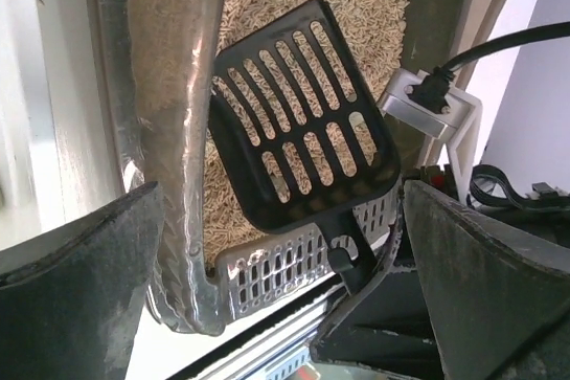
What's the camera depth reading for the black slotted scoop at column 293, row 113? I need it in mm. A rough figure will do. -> 248 mm
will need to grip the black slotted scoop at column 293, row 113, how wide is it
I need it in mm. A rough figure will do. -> 99 mm
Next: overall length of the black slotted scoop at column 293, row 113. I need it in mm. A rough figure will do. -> 154 mm
